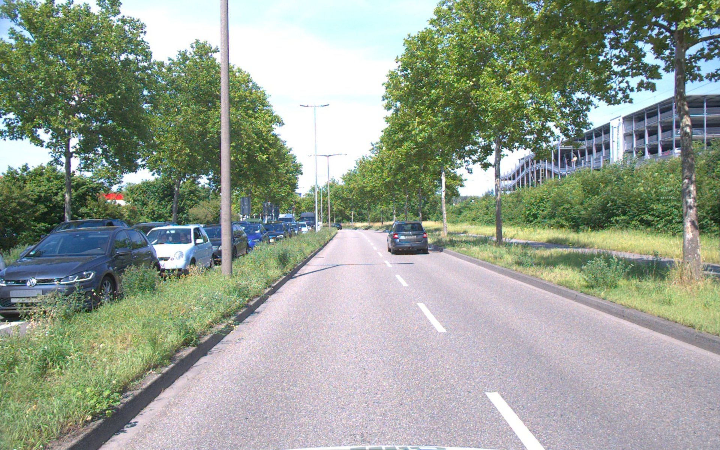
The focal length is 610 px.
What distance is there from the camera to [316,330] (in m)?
8.23

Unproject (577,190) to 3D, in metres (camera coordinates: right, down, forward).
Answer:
(15.85, -2.21, 45.43)

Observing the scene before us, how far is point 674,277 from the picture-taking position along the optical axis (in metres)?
11.3

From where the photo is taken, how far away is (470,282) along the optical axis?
570 inches

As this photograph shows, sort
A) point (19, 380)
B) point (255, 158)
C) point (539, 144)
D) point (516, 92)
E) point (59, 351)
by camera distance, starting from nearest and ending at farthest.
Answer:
point (19, 380), point (59, 351), point (516, 92), point (539, 144), point (255, 158)

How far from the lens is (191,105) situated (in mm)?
35396

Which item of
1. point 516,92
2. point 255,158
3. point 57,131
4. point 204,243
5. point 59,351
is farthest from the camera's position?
point 255,158

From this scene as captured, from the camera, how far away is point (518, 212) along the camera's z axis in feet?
200

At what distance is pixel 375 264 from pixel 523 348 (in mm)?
12806

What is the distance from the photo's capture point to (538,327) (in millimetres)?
8543

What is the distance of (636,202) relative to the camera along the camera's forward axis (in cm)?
3625

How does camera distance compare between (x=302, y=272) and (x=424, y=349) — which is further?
(x=302, y=272)

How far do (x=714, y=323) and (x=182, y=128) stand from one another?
32562 mm

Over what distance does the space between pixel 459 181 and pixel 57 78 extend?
1566 inches

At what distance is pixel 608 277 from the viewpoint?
37.4 feet

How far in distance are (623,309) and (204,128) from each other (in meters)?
34.6

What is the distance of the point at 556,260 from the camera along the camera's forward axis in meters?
17.3

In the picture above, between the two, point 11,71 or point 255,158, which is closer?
point 11,71

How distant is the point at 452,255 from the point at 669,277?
1257 centimetres

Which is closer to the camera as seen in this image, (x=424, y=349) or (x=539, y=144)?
(x=424, y=349)

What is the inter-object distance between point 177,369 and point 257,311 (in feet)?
14.3

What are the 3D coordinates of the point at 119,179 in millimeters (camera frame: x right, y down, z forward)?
(-16116, -2617, 39514)

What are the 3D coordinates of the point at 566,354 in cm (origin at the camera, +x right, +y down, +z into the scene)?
(226, 143, 683)
